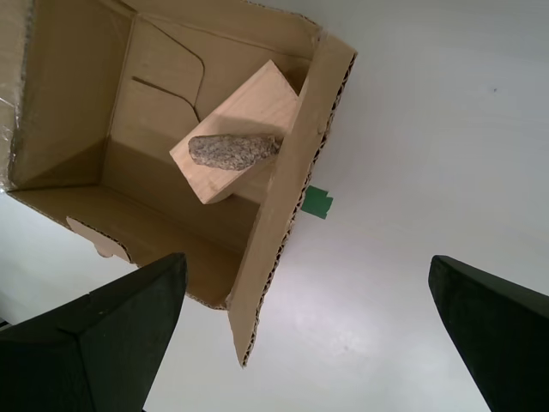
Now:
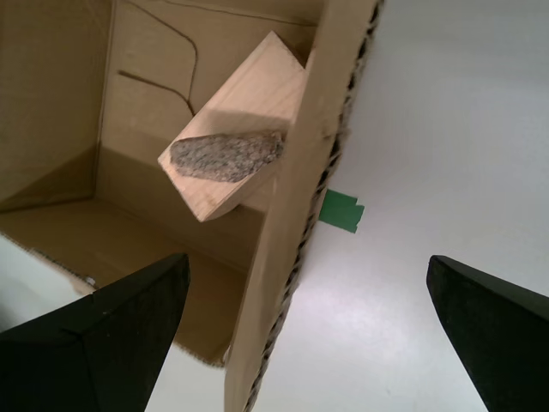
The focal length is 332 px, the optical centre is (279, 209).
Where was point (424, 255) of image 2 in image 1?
[377, 237]
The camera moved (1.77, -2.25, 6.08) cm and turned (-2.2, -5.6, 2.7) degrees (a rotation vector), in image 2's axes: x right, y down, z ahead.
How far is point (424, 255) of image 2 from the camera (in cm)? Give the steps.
In image 1: (377, 237)
Lens distortion: small
Without the rotation = (377, 237) rotated by (2.2, 5.6, -2.7) degrees = (414, 219)
Parallax in y = 219 - 255 = -36 px
Pixels from centre = 219 - 209 = 10 px
Depth = (focal length * move down - pixels from centre * move ahead) / parallax = (332 * (-2.25) - 10 * 6.08) / (-36) = (-747 - 60.8) / (-36) = -807.8 / (-36) = 22.4 cm
